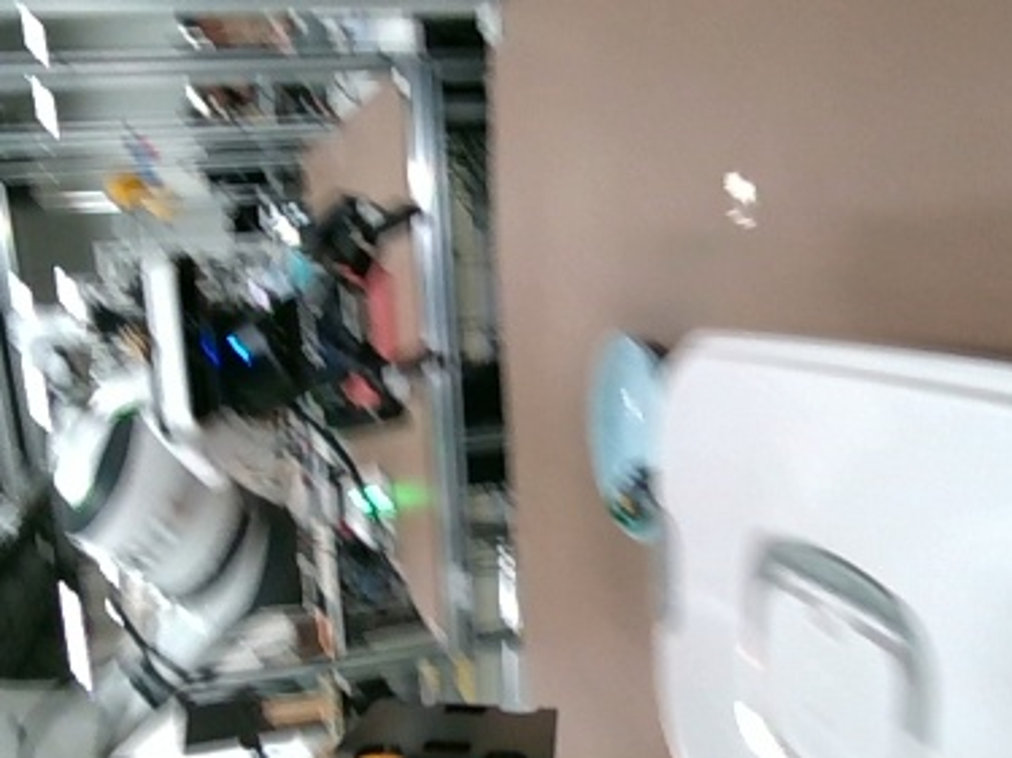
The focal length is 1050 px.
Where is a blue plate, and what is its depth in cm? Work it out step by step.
Location: (630, 368)
Endpoints: (624, 338), (624, 530)
Size in pixels = 530 − 338 = 192 px
Real size ≈ 17.5 cm
Distance = focal length × real size ÷ size in pixels = 1050 × 17.5 ÷ 192 = 95.7 cm
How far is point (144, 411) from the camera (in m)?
0.590
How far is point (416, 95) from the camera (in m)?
1.944
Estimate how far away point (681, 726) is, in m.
0.533
